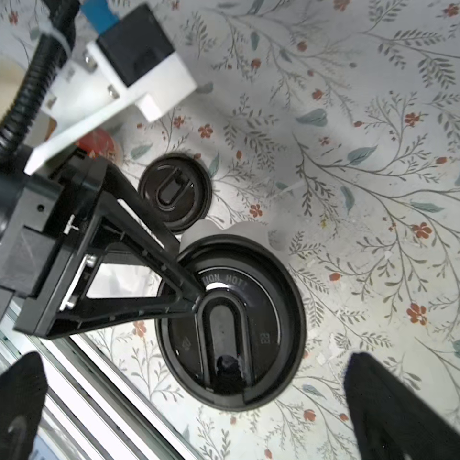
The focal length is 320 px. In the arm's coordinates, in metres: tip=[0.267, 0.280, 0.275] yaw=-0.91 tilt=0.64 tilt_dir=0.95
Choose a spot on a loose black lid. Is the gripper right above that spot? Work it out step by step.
Loose black lid: pixel (175, 193)
Going straight down, the gripper lands at: (253, 276)
Gap right in the picture ≈ -0.083 m
Gap up in the picture ≈ 0.085 m
Picture right, in the arm's axes = (cos(yaw), sin(yaw)) = (cos(-0.91), sin(-0.91)) = (0.614, -0.790)
Picture up, in the arm's axes = (-sin(yaw), cos(yaw)) = (0.790, 0.614)
Move = gap right · picture right + gap up · picture up = -0.083 · (0.614, -0.790) + 0.085 · (0.790, 0.614) = (0.016, 0.118) m
Target = tip + move = (0.267, 0.280) + (0.016, 0.118) = (0.283, 0.398) m
Length of the move = √(0.016² + 0.118²) = 0.119 m
Lined up (within 0.02 m)? 0.119 ≥ 0.02, so no
